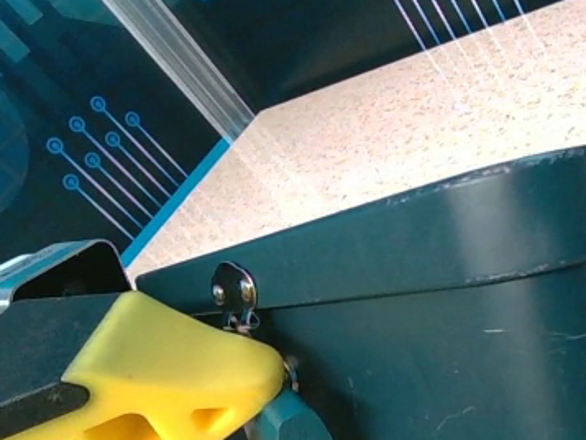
Next: pixel column 304, row 247 or pixel column 302, row 179, which is closer to the camera? Answer: pixel column 304, row 247
What's the depth to pixel column 115, row 194? Answer in centimeters. Just the number. Answer: 79.4
Is pixel column 544, row 219 or is pixel column 248, row 160 the farther one from the camera? Answer: pixel column 248, row 160
For the log: distance between pixel column 544, row 219 and pixel column 248, row 160? Answer in centimeters. Just the number. Answer: 63.6
What's the distance to pixel column 164, row 394 from the camera position? Answer in centimeters. Just the number. Answer: 10.5
Tell me the distance from the viewpoint to pixel column 100, row 179. Answer in centimeters. Just the number. Answer: 78.6
Q: distance between pixel column 115, row 194 and pixel column 304, row 247? Answer in centimeters. Just the number. Answer: 70.4
